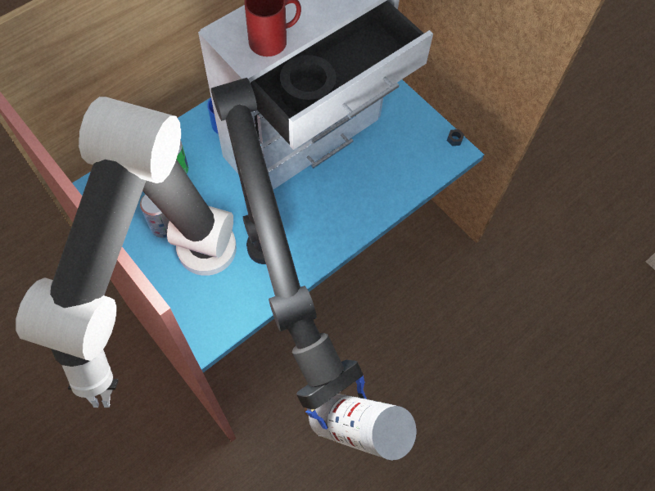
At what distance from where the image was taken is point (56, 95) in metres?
1.770

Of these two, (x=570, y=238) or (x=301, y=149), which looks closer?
(x=301, y=149)

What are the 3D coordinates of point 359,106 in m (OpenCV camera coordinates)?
(0.063, -0.279, 1.368)

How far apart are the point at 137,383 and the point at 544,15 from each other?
1690 mm

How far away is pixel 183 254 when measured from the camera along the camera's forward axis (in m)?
1.606

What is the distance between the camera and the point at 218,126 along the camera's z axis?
1642mm

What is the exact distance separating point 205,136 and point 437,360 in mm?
1143

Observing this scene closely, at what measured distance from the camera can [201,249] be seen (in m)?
1.519

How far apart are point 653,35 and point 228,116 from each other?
2543 millimetres

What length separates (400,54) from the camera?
1.376 metres

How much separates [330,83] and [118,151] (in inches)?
20.82

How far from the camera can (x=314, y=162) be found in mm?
1693

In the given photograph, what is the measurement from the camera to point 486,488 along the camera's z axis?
86.36 inches

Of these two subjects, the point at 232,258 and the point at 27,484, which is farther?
the point at 27,484

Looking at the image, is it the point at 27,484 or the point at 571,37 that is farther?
the point at 27,484

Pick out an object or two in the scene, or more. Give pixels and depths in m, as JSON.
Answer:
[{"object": "nut", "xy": [455, 141], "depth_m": 1.787}]

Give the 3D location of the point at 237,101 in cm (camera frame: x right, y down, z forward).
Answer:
(-16.6, -26.5, 124.8)

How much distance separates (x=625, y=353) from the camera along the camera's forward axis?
7.892 ft
